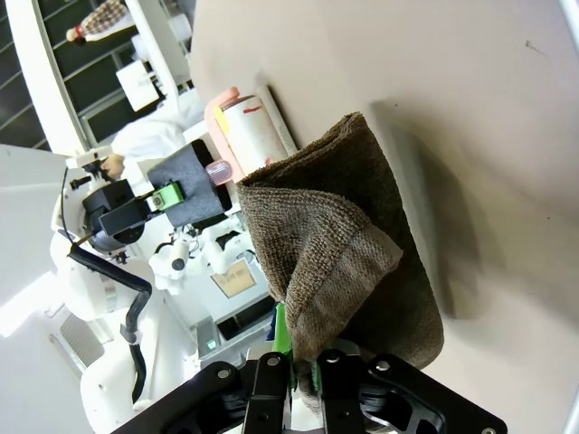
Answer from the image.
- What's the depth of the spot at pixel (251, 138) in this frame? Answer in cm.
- 29.2 centimetres
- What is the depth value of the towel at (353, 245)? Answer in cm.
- 10.9 centimetres
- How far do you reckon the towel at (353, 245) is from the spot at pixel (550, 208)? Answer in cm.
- 7.9 centimetres
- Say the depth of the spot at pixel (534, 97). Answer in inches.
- 3.2 inches
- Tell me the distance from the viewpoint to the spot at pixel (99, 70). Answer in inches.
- 179.0 inches
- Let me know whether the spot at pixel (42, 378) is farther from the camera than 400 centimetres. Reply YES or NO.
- NO
